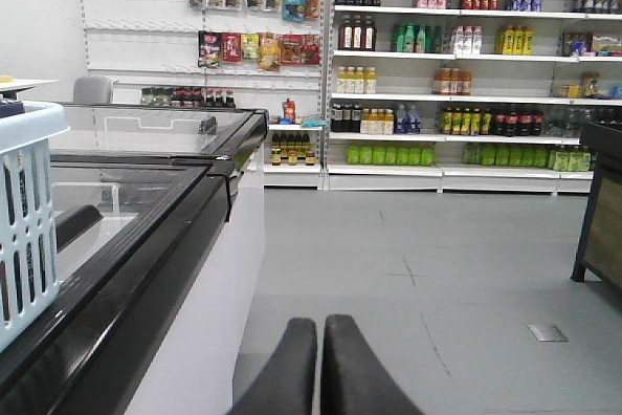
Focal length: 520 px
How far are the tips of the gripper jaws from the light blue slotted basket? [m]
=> roughly 0.315 m
